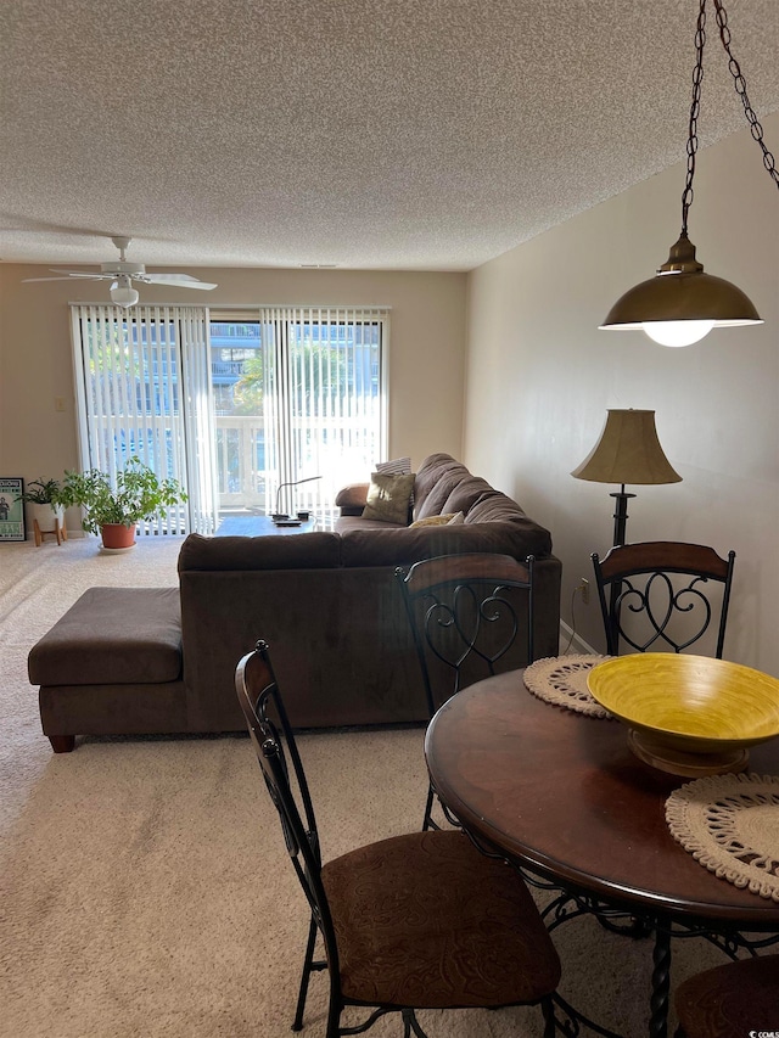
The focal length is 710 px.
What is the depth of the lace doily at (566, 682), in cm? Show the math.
Opposite edges: (524, 671), (609, 716)
Physical size: about 24.2 cm
Apparent size = sqrt((609 - 524)^2 + (716 - 671)^2) = 96 px
Depth = focal length * physical size / apparent size = 710 * 24.2 / 96 = 179.0 cm
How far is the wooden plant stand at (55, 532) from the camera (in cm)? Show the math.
Opposite edges: (33, 532), (67, 532)
Physical size: about 30.0 cm
Apparent size = 67 - 33 = 34 px
Depth = focal length * physical size / apparent size = 710 * 30.0 / 34 = 626.5 cm
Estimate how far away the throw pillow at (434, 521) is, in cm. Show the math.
Opposite edges: (411, 524), (464, 517)
Physical size: about 30.0 cm
Apparent size = sqrt((464 - 411)^2 + (524 - 517)^2) = 53 px
Depth = focal length * physical size / apparent size = 710 * 30.0 / 53 = 401.9 cm
